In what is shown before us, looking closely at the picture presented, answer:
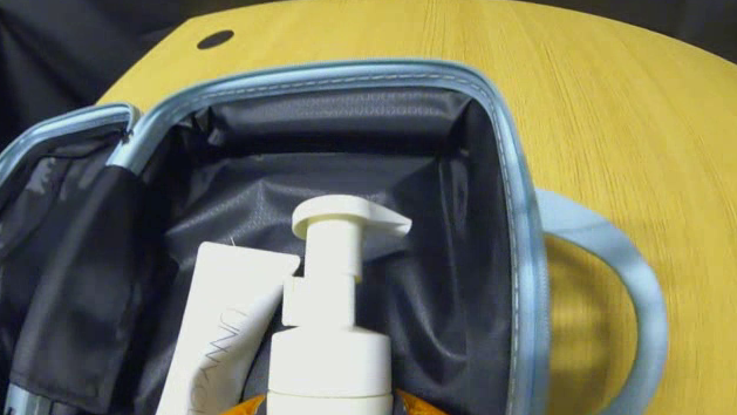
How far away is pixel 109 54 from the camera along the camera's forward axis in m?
0.554

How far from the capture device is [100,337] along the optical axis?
0.157 metres

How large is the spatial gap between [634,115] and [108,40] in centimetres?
83.4

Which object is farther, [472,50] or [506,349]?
[472,50]

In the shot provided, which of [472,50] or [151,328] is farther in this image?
[472,50]

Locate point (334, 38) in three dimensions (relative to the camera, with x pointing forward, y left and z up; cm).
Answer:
(43.8, 3.8, 24.9)

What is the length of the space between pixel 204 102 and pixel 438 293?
0.646 feet

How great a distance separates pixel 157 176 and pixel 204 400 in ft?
0.525

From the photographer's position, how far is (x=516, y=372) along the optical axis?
11.3cm

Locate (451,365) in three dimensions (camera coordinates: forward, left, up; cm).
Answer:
(15.7, -4.0, -8.1)

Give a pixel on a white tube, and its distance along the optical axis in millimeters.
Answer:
(218, 344), 155 millimeters

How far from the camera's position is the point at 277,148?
0.246m

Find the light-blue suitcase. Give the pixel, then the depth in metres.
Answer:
(517, 285), 0.131 metres

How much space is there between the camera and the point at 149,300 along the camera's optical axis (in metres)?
0.193

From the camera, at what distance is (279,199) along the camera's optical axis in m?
0.230

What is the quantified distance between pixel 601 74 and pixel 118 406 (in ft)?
1.834

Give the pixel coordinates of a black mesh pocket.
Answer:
(13,285)

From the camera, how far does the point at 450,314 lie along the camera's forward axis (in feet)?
0.575

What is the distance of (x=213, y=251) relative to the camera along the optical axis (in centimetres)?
18.3

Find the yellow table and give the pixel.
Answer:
(704, 168)
